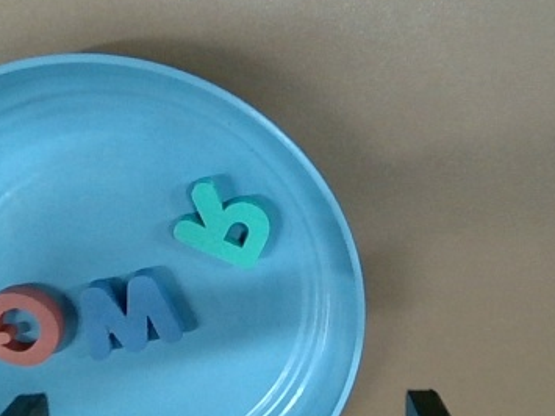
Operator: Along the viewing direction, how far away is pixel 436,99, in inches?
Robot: ~9 in
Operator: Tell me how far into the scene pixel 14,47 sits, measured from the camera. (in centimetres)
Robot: ~22 cm
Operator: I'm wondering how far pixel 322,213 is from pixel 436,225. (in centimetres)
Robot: ~5 cm
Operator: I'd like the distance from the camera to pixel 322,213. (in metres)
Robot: ~0.22 m
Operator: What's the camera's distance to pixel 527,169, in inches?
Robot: ~10 in
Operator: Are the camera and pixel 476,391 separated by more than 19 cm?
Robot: Yes
